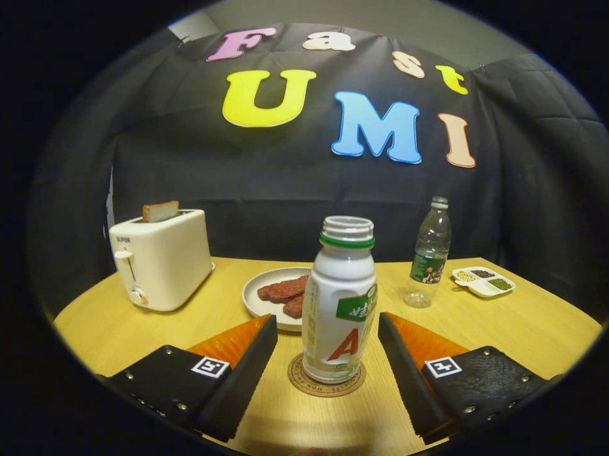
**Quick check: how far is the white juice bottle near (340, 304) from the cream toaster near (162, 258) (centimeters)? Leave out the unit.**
27.2

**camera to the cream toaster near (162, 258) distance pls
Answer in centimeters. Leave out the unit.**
25.6

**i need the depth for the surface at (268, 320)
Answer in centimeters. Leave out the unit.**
13.1

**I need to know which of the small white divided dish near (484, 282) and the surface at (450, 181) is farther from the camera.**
surface at (450, 181)

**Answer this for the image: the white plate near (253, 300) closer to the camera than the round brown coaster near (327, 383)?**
nope

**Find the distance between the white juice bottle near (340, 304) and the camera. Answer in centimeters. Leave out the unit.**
12.1

